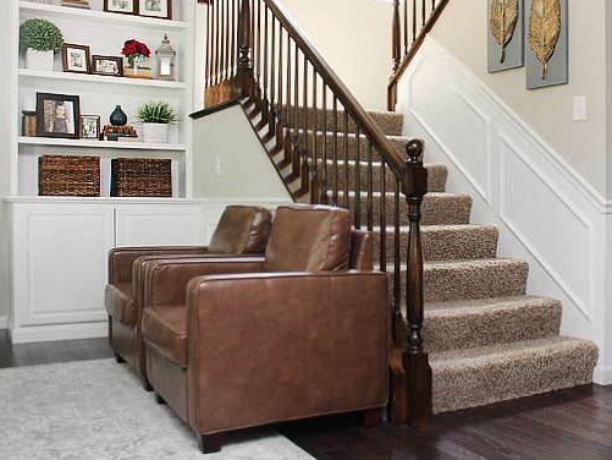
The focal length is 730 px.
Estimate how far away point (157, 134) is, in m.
5.207
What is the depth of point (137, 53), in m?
5.203
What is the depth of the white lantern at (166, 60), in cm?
535.9
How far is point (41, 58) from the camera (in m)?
4.855
